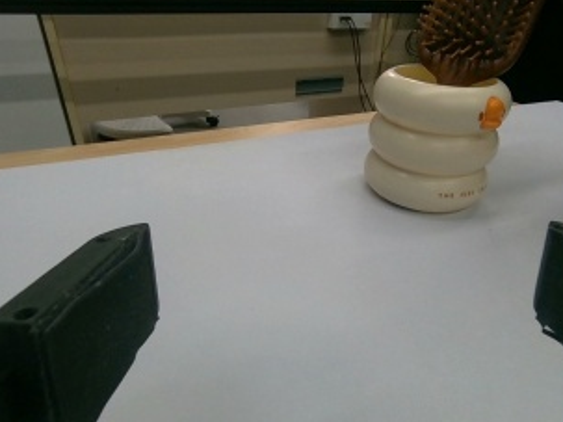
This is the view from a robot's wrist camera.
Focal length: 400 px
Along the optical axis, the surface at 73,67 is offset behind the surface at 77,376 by 1186 mm.
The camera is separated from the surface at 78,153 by 459 mm.
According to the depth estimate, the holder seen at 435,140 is 286 mm from the camera.
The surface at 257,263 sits 263 mm from the camera.
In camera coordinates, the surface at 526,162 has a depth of 408 mm.
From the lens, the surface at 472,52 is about 291 mm away.
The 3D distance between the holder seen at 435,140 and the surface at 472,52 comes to 73 mm.
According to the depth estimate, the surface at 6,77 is 1165 mm from the camera.
